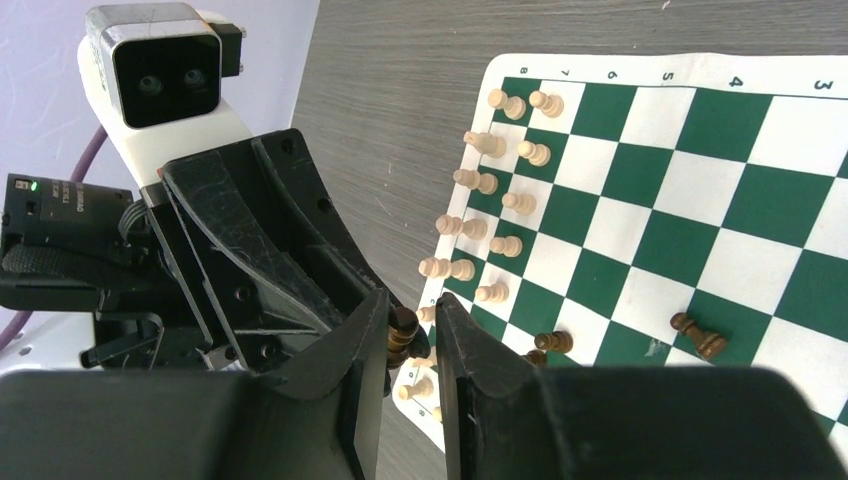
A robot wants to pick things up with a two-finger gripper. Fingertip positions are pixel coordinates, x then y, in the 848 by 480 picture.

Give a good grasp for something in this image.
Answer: [[545, 361], [565, 319]]

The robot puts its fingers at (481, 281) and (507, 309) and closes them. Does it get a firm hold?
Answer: Yes

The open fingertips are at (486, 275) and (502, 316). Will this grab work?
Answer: Yes

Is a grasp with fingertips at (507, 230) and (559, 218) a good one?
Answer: No

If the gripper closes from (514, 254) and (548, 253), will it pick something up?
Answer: No

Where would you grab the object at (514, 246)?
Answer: [[500, 229], [524, 262]]

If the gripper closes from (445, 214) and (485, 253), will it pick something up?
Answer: Yes

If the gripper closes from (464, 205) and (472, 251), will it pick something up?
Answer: Yes

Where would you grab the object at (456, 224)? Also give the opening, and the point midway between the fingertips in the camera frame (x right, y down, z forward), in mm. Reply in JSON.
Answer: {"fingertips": [[455, 214], [480, 244]], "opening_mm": 38, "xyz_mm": [40, -13, 352]}

